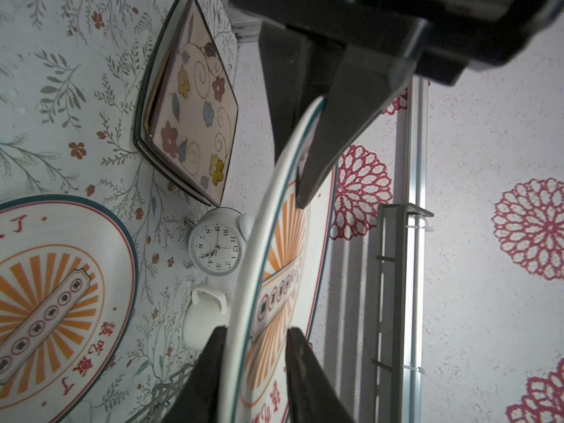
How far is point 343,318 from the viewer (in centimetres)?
51.1

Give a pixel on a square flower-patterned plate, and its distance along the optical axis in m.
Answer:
[193, 110], 0.330 m

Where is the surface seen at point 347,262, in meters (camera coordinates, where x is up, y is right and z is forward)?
(-0.100, 0.136, 0.525)

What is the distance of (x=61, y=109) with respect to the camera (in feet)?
0.64

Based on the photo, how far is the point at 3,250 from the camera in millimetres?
146

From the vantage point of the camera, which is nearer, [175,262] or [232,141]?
[175,262]

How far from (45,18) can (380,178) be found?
0.55 meters

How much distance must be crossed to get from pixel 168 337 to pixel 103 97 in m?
0.35

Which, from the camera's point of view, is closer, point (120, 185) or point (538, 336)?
point (120, 185)

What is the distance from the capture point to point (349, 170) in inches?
21.67

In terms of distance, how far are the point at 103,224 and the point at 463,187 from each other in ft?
2.00

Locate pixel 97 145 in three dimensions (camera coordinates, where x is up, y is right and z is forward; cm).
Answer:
(6.6, -19.8, 23.2)

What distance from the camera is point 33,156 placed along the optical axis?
0.18 m

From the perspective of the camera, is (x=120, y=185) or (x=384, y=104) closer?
(x=384, y=104)

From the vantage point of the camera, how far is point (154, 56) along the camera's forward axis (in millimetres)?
265

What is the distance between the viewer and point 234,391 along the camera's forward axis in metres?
0.07

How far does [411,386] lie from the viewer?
44.7 cm

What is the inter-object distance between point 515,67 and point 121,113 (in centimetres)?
72.8
